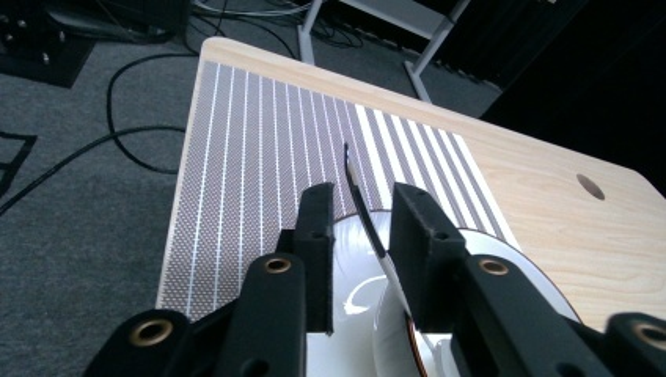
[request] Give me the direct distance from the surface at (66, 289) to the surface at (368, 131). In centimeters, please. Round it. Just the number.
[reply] 75
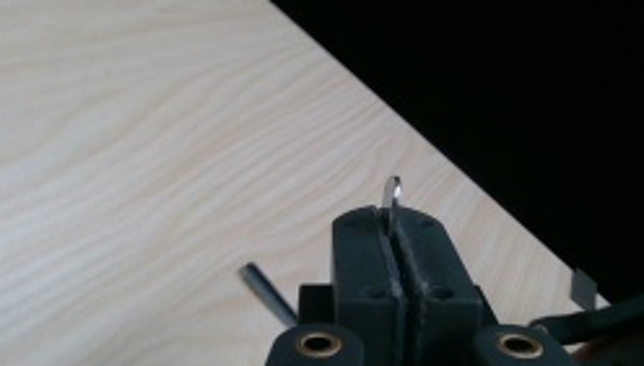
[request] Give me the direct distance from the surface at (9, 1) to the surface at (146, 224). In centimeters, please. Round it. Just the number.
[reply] 15
